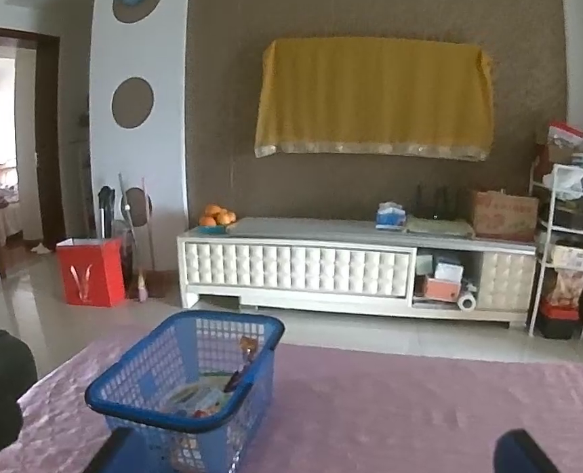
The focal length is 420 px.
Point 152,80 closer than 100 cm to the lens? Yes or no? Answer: no
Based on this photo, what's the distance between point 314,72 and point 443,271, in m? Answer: Just about 1.099 m.
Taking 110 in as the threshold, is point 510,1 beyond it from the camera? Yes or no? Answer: no
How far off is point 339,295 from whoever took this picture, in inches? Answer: Estimated at 72.1 in.
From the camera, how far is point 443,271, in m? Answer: Depth: 1.728 m.
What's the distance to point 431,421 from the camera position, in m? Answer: Somewhere near 0.500 m.
